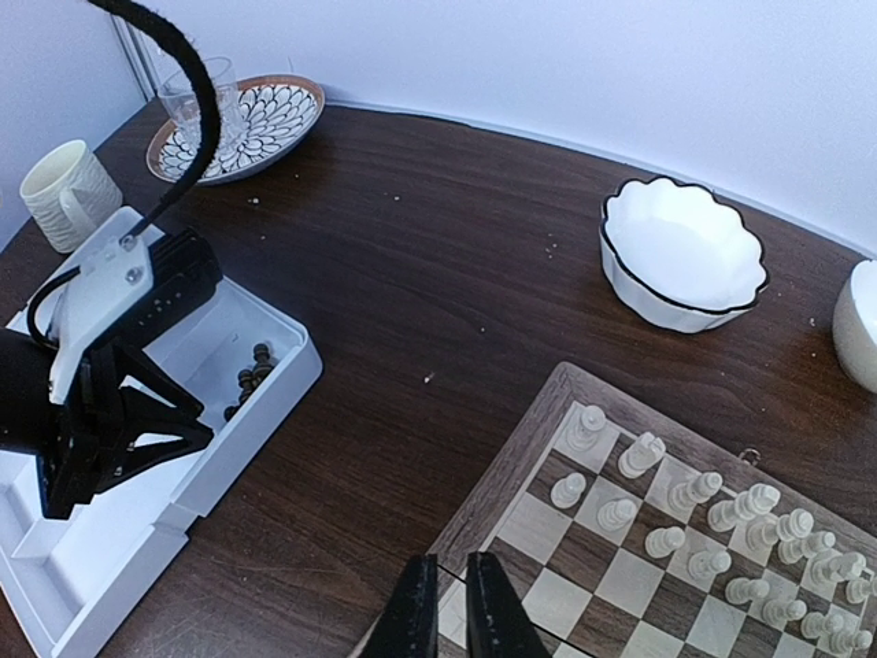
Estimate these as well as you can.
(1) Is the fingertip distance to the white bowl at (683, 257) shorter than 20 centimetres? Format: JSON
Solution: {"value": false}
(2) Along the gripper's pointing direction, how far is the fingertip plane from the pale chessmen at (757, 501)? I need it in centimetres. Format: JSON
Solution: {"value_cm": 6.9}
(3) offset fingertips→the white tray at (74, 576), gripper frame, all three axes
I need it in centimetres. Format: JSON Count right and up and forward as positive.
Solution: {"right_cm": -25.8, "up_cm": -15.9, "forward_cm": 6.6}
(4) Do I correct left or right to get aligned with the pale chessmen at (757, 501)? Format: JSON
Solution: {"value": "right"}
